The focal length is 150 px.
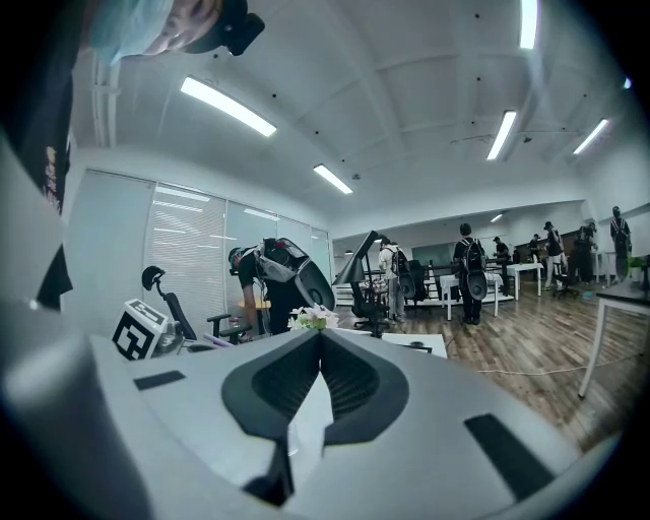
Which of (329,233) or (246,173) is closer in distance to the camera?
(246,173)

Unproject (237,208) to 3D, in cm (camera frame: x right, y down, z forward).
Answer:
(-153.5, -84.9, 242.0)

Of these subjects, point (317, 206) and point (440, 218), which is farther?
point (317, 206)

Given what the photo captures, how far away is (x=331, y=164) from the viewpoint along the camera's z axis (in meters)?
3.357

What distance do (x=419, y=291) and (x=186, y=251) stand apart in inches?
166.96

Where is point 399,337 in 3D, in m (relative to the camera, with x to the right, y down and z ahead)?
(0.350, 0.378, 0.629)

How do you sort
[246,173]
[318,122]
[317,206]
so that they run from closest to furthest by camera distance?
[318,122] → [246,173] → [317,206]

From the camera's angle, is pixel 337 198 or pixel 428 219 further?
pixel 337 198

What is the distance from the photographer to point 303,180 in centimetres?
381.0

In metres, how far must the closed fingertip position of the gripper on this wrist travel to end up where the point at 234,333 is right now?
1.108

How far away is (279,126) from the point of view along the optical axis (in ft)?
7.162

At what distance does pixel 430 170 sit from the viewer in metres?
3.355

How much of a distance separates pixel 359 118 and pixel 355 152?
36.00 inches

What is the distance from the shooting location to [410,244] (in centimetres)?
535.6

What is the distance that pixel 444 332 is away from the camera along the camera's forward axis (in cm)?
184.0

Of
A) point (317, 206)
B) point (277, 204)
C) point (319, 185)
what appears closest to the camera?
point (277, 204)

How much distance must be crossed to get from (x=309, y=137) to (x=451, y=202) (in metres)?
3.677

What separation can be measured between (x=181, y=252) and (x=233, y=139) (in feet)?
7.148

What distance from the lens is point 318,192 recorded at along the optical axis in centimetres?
427.0

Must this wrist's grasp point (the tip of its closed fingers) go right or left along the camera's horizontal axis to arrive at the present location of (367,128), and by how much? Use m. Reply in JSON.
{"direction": "right", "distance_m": 0.836}

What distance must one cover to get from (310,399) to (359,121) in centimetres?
357.7

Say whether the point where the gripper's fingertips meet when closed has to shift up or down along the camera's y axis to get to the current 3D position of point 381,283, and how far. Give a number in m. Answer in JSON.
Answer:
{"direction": "down", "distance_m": 0.480}

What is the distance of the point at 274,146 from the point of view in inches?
102.82

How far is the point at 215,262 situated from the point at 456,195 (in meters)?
5.366

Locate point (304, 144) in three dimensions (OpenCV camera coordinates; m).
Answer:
(-0.416, -2.275, 2.693)

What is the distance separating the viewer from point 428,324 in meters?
2.240

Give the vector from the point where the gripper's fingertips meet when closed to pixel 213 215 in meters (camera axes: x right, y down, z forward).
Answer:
(-1.756, -0.709, 1.986)
